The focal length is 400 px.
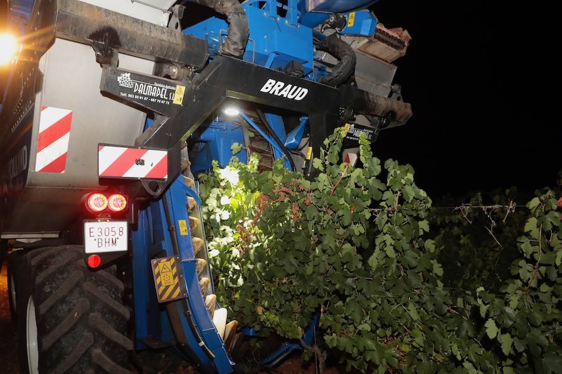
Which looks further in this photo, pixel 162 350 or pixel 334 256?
pixel 162 350

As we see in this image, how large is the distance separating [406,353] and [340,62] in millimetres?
2648

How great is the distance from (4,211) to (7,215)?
0.40m

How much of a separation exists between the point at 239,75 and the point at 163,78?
22.1 inches

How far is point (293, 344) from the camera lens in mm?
3668

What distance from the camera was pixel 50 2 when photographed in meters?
2.25

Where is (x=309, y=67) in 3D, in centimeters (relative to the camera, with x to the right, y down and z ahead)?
(26, -116, 405)

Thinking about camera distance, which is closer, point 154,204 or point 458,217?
point 154,204

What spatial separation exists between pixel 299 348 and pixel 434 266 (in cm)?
184

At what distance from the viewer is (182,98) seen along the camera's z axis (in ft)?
8.99

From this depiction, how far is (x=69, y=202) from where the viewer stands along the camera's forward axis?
2973 mm

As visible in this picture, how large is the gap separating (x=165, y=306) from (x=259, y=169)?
90.2 inches

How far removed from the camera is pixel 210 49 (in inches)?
140

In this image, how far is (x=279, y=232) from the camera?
9.96 ft

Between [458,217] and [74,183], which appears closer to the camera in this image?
[74,183]

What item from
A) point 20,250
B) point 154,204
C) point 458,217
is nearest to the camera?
point 154,204

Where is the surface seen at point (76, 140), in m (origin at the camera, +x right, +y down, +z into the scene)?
(-1.41, -0.32, 2.65)

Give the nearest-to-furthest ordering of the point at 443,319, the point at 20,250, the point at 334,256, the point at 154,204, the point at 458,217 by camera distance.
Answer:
the point at 443,319, the point at 334,256, the point at 154,204, the point at 20,250, the point at 458,217

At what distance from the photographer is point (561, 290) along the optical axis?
174cm

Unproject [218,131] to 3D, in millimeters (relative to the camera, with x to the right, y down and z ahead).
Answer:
(-709, -618, 4479)

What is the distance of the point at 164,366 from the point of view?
414cm

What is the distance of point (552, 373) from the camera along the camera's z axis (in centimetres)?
170

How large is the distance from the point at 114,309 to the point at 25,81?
5.98 feet
